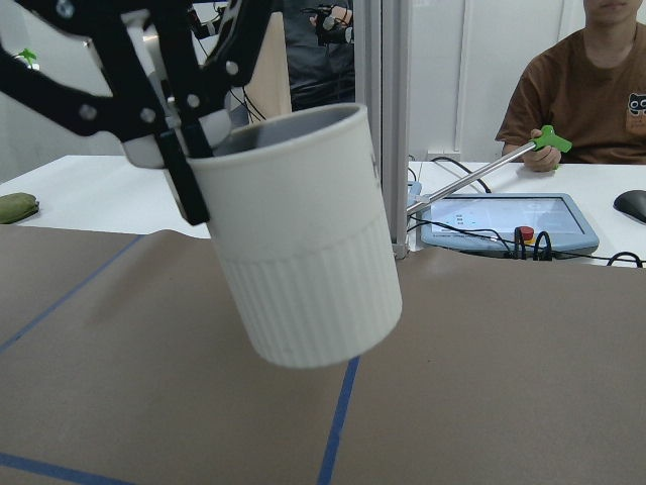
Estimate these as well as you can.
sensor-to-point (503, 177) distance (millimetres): 1147
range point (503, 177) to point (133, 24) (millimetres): 1101
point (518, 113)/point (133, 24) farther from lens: point (518, 113)
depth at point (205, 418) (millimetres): 420
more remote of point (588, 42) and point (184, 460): point (588, 42)
